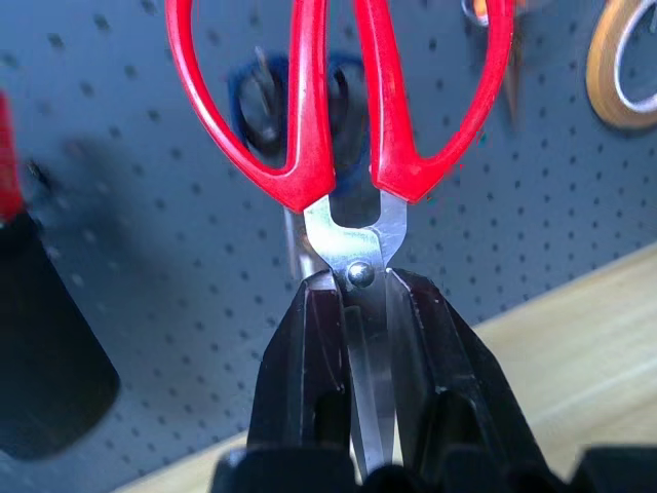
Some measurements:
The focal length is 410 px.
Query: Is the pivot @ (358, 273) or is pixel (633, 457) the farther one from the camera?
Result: The pivot @ (358, 273).
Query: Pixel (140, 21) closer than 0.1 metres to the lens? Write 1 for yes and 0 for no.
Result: 0
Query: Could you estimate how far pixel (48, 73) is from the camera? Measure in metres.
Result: Somewhere near 0.208 metres.
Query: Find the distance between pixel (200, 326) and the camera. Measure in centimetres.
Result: Depth: 30.7 centimetres.
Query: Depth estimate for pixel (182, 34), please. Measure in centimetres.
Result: Somewhere near 9.0 centimetres.
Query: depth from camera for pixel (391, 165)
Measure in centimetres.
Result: Close to 9.3 centimetres.
